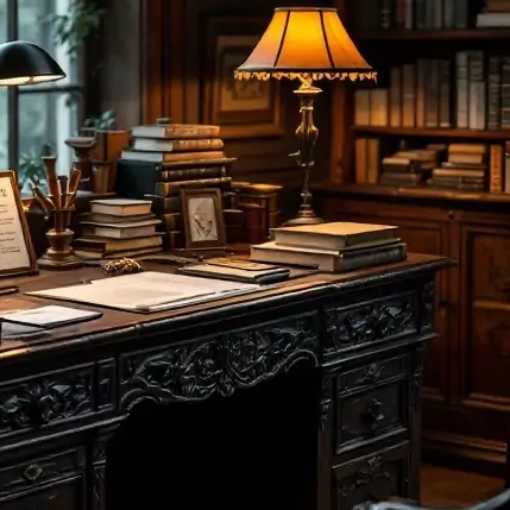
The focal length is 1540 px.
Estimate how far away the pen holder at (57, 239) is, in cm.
403.1
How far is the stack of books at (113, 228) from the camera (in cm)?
416.4
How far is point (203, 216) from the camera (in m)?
4.336
